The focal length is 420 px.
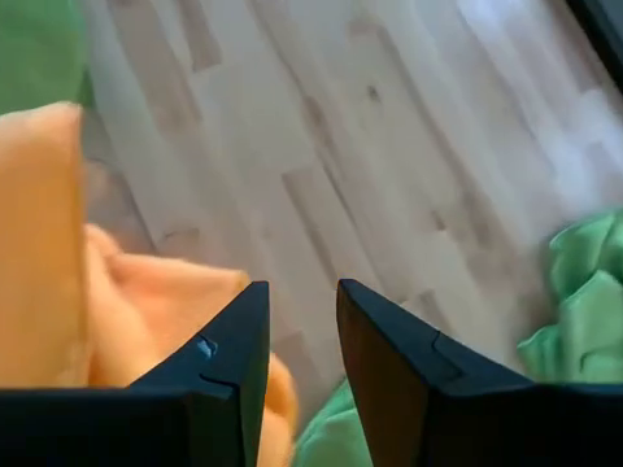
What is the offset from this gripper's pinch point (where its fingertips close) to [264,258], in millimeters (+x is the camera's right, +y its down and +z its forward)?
(-44, 5, 274)

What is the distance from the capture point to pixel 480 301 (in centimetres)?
42.2

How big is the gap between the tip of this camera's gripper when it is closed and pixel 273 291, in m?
0.275

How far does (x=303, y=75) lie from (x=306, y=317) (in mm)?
240

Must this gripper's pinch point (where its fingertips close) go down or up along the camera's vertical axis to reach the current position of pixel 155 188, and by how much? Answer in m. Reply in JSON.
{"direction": "up", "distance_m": 0.059}

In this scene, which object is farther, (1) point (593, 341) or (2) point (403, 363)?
(1) point (593, 341)

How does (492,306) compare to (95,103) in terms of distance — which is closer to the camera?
(95,103)

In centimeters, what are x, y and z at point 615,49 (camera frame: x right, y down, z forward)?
(33.9, -20.6, 50.1)

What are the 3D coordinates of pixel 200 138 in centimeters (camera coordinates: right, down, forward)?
(-10.6, -9.1, 39.3)

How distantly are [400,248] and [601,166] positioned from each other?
0.835 feet

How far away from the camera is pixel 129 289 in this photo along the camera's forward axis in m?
0.249

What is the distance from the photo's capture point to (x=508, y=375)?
0.066 metres

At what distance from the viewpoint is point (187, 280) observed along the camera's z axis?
0.247m

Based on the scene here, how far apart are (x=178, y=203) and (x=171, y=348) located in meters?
0.183

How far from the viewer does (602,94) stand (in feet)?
1.653

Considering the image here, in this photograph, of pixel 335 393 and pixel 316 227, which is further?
pixel 316 227

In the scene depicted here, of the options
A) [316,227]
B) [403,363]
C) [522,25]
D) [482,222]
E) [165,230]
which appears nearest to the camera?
[403,363]

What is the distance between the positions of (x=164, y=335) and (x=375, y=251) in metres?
0.233

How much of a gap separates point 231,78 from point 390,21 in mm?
188

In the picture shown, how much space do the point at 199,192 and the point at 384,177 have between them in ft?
0.596

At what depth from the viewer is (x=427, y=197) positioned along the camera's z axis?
0.432 metres

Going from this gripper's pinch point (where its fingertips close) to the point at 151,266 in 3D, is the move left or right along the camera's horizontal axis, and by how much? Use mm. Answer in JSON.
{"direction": "left", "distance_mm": 102}

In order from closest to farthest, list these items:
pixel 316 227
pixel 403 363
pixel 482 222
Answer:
1. pixel 403 363
2. pixel 316 227
3. pixel 482 222

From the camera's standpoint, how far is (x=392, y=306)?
9.1cm

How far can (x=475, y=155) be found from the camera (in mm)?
453

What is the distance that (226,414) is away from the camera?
0.150 feet

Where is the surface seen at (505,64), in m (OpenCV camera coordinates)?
(0.214, -0.188, 0.484)
